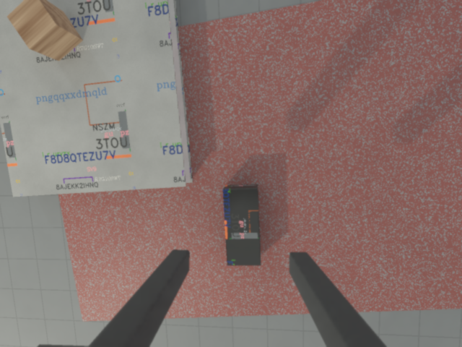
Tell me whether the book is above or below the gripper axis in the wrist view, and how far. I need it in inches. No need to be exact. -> About 4 inches up.
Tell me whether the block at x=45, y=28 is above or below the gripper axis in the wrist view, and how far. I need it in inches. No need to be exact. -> About 6 inches up.
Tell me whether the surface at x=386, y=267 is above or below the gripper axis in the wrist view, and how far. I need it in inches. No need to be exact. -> About 1 inch down.
